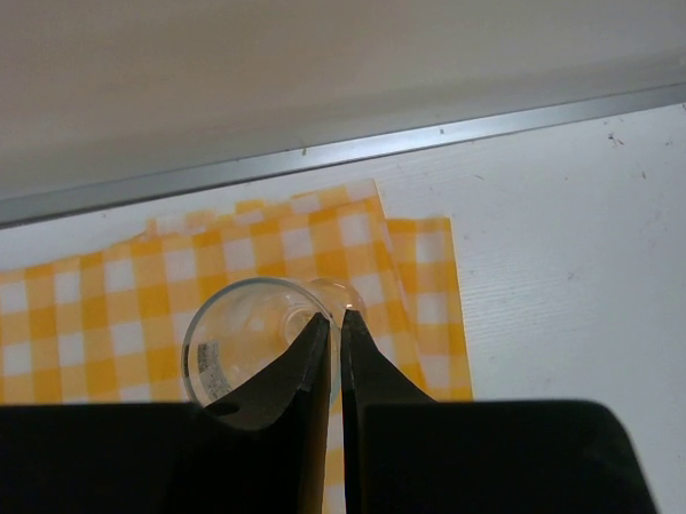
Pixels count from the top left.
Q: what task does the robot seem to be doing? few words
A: picking up or placing a glass
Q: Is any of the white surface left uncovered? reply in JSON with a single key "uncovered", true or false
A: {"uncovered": true}
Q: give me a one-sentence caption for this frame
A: A black gripper reaches over a clear glass and checked fabric on a white surface.
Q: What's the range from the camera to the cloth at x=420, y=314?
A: 0.378 m
